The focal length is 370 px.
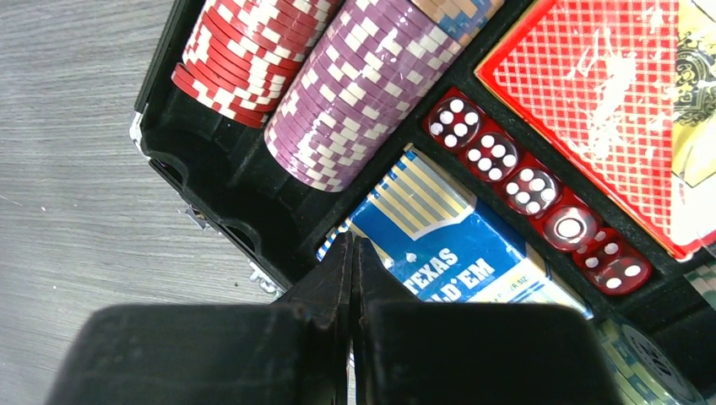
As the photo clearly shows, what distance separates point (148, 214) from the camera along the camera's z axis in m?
0.230

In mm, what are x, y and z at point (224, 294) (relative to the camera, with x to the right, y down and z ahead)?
(-87, 58, 232)

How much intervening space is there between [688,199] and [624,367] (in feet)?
0.191

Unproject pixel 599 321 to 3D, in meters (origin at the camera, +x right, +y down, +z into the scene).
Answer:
(0.089, 0.044, 0.134)

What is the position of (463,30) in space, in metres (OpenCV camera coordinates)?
(0.030, -0.051, 0.107)

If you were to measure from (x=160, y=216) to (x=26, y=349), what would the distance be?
0.855 ft

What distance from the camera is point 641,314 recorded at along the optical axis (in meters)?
0.134

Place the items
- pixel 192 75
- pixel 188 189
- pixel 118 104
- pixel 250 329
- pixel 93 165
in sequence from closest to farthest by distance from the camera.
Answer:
pixel 250 329, pixel 192 75, pixel 188 189, pixel 118 104, pixel 93 165

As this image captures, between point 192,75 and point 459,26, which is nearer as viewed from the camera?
point 459,26

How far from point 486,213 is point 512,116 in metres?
0.035

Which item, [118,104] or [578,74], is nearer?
[578,74]

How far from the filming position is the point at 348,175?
0.446 feet

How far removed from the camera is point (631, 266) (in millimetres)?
124

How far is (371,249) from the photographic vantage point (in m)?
0.126

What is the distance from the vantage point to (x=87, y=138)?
0.226 meters

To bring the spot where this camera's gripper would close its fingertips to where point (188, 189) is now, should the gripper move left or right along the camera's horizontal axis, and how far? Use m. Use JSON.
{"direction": "left", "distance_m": 0.071}

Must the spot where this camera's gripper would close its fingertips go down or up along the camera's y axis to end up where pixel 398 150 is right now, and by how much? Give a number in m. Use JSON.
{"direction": "up", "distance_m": 0.037}

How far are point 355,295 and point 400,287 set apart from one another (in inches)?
0.51

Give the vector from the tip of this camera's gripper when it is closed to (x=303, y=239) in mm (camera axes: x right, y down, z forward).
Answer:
(-23, 0, 19)

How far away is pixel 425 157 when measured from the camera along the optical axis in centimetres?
13.5

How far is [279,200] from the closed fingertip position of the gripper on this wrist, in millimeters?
51

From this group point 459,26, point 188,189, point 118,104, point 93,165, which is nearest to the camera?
point 459,26

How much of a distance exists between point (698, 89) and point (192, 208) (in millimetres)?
190

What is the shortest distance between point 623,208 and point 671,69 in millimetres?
43

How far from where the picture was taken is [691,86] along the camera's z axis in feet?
0.333

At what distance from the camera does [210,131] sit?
17.9 centimetres

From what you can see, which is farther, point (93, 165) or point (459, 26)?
point (93, 165)
